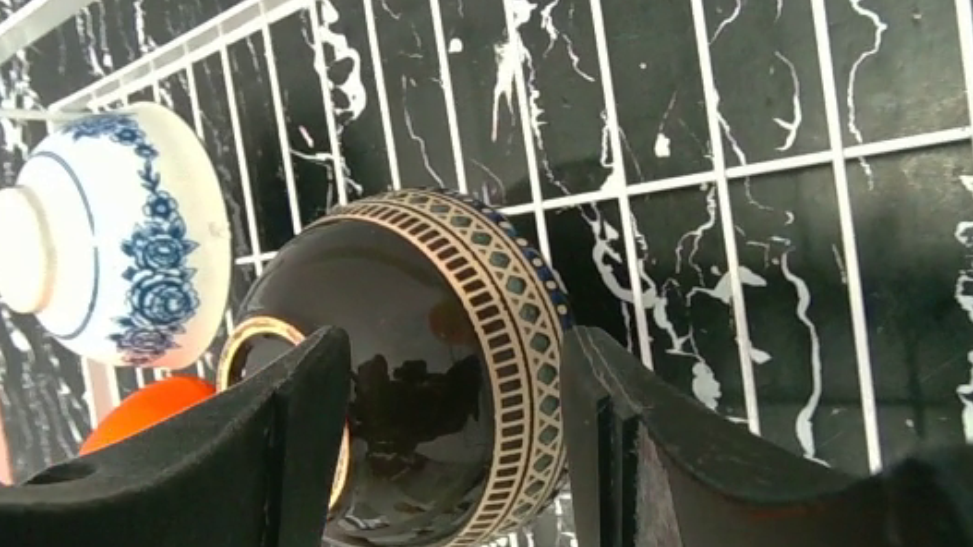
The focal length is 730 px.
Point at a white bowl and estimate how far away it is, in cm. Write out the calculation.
Location: (109, 237)
Edges: (108, 113), (108, 363)
Size in the image = 363 - 113 = 250 px
Actual size ~ 10.0 cm
Distance from the camera = focal length * actual size / size in the image = 730 * 10.0 / 250 = 29.2 cm
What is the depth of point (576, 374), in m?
0.139
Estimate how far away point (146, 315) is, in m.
0.277
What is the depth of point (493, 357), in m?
0.182
